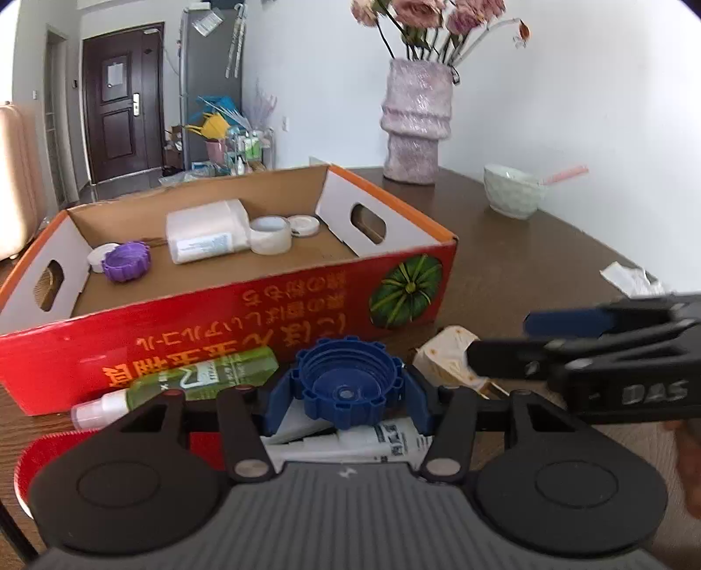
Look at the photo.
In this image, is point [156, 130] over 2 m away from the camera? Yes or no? yes
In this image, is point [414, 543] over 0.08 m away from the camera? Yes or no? no
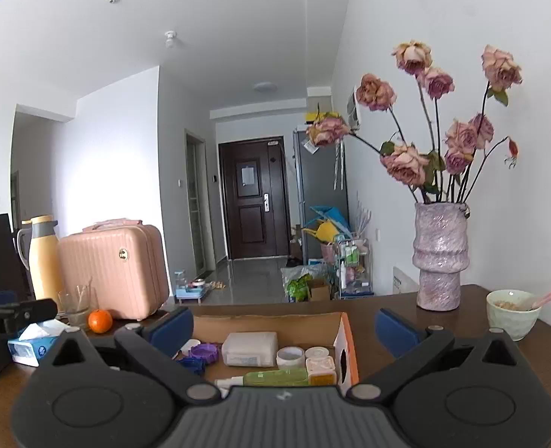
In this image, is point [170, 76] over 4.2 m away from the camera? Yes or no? no
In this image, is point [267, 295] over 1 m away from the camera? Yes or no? yes
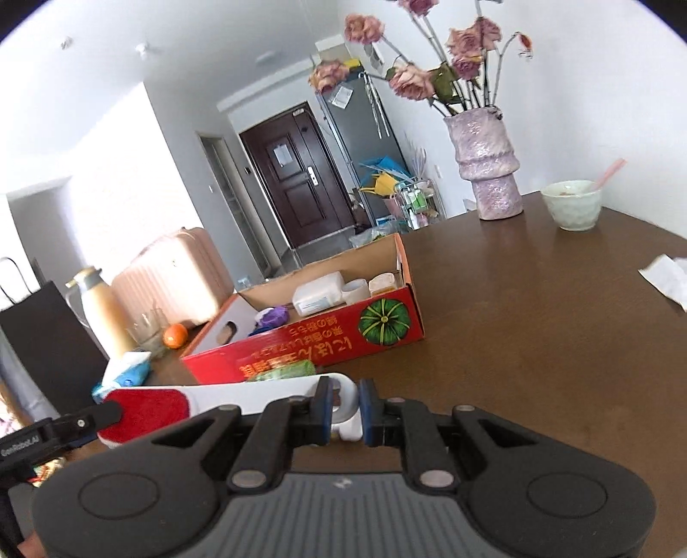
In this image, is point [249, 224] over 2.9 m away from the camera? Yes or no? yes
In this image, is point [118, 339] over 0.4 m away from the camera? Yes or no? yes
